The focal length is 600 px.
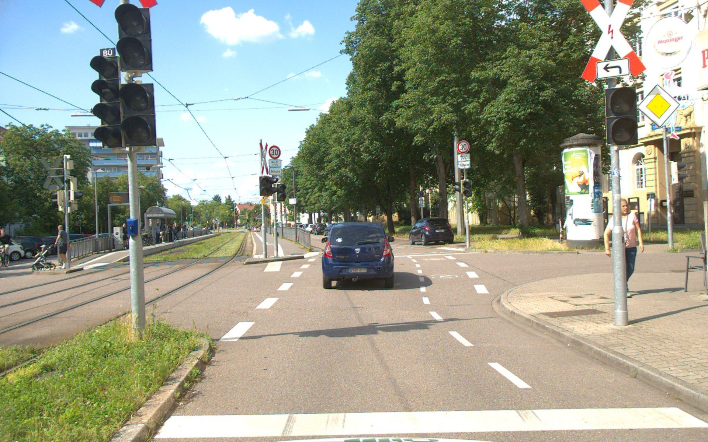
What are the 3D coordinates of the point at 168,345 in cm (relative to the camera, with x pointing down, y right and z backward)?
(138, -217, -676)

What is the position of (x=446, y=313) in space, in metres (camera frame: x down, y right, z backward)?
(1.59, 1.50, -10.35)

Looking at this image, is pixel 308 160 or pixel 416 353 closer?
pixel 416 353

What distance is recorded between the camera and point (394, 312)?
10.3m

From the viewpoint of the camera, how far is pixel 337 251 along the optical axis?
13.5 m

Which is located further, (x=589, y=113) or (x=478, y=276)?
(x=589, y=113)

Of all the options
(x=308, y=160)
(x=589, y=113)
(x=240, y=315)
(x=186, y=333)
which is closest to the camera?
(x=186, y=333)

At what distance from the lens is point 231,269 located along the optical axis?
20383 mm

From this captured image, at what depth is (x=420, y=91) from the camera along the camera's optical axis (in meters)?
30.5

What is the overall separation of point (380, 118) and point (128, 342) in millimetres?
30307

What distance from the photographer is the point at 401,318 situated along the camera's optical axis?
9699 mm

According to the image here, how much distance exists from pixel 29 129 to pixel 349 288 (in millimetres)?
62703

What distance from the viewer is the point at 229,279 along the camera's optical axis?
662 inches

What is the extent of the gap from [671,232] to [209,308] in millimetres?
17532

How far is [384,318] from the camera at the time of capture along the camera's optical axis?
9.70m

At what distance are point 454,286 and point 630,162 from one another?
30.5 meters

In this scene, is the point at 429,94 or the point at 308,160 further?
the point at 308,160

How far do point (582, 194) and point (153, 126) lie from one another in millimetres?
19624

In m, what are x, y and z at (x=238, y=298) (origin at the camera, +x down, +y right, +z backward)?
(1.61, -2.52, -12.37)

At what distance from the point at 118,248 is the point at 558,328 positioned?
35.0m

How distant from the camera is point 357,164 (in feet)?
155

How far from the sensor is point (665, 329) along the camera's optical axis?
25.0ft

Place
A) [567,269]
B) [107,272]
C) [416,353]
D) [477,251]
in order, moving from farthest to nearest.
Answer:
1. [477,251]
2. [107,272]
3. [567,269]
4. [416,353]
